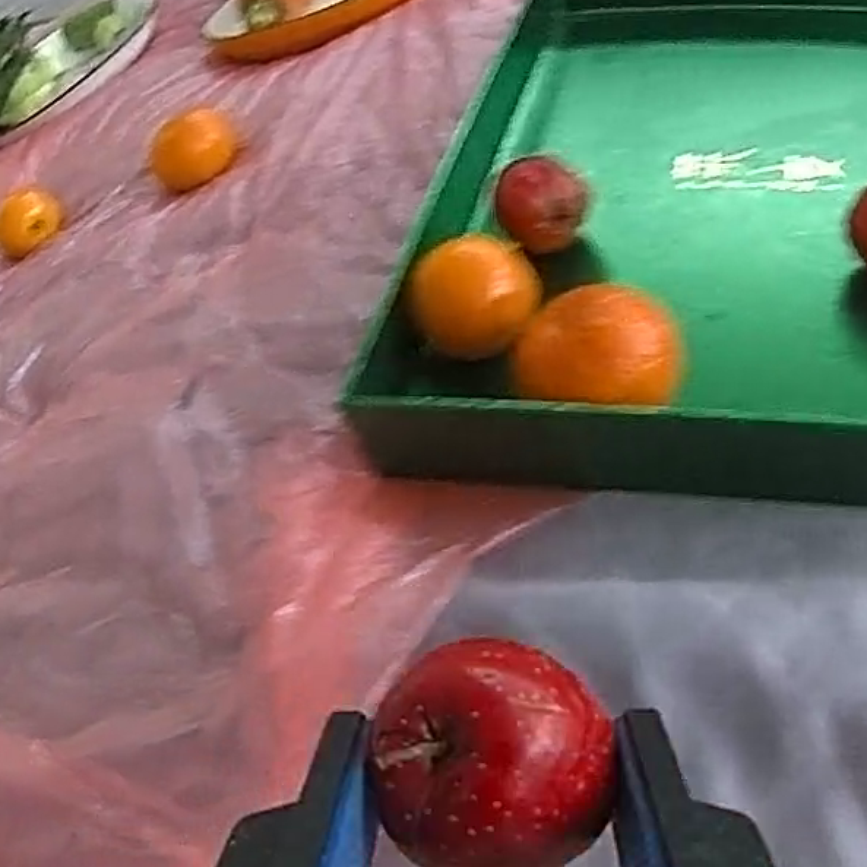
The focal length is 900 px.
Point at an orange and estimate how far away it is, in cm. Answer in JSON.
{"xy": [603, 342], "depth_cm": 22.8}
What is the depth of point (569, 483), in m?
0.24
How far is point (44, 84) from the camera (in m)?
0.59
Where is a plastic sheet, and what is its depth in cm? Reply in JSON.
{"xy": [116, 560], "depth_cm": 26.8}
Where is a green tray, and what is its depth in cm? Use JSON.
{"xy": [724, 98], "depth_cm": 34.1}
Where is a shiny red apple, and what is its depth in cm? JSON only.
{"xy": [489, 739], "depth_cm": 10.0}
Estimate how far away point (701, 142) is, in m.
0.33
